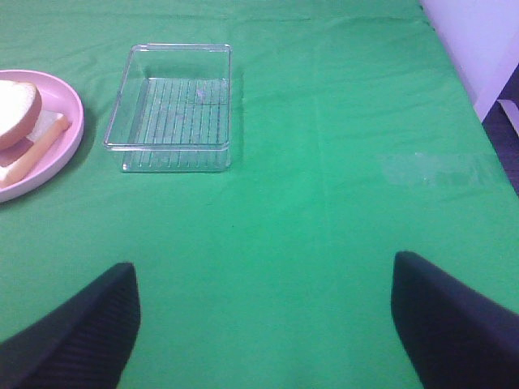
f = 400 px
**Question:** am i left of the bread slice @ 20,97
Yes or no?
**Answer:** No.

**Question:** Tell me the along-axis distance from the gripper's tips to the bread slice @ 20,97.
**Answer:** Roughly 0.355 metres.

